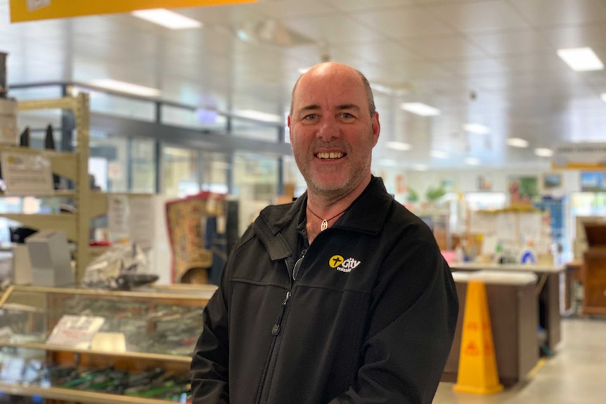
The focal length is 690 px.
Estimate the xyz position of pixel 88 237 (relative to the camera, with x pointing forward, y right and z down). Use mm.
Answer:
(4285, -1334, 223)

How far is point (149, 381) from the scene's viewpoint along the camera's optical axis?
340 cm

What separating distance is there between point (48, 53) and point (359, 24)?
3637mm

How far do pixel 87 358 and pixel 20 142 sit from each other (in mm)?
1407

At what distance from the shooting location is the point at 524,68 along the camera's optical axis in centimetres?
810

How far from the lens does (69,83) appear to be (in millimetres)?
9562

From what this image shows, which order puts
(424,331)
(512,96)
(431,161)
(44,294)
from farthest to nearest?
(431,161) → (512,96) → (44,294) → (424,331)

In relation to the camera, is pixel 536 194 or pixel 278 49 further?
pixel 536 194

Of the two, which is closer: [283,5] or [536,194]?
[283,5]

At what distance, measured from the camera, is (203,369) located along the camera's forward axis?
1.75m

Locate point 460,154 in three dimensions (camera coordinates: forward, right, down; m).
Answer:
(20.02, 4.58, -1.37)

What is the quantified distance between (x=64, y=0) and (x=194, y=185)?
953cm

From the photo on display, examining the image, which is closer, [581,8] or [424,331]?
[424,331]

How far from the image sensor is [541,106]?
10953 mm

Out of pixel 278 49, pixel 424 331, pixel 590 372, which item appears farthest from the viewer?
pixel 278 49

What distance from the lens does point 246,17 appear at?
6.13m

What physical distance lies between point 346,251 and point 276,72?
7202 millimetres

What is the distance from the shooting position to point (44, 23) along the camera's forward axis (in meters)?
6.29

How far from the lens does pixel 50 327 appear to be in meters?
3.63

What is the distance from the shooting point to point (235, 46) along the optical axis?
722 cm

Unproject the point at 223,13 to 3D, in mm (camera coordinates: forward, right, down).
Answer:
(6043, -693, -1651)

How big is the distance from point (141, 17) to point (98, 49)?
1.47 m

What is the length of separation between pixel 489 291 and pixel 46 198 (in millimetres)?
3076
